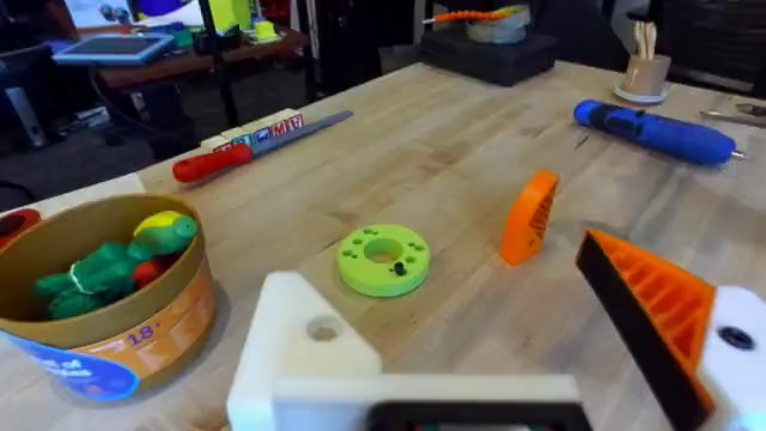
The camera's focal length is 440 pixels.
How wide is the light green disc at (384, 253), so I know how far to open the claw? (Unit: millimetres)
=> 84 mm.
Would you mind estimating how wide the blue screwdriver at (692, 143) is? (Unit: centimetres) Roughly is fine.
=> 4 cm.
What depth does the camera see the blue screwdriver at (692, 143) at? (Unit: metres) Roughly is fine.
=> 0.55 m.
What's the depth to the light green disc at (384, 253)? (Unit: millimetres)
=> 434 mm.
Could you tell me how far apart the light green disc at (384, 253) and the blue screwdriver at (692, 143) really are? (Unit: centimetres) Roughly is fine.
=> 43 cm.
